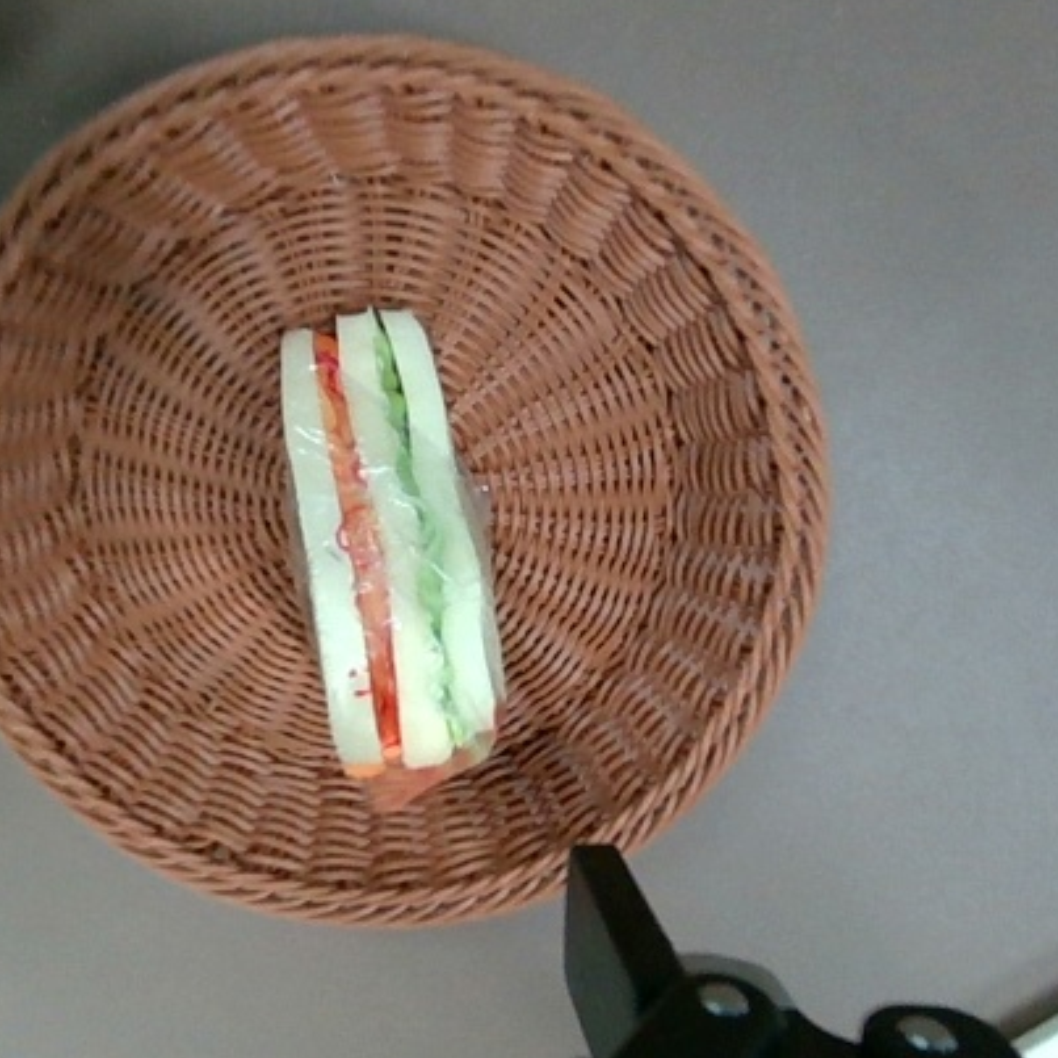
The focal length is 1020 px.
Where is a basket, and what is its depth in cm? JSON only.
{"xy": [87, 408], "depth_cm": 36.6}
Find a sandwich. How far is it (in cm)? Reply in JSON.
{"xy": [395, 555], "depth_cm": 28.6}
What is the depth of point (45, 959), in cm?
44.0
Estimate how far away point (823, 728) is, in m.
0.396
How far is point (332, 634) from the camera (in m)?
0.279
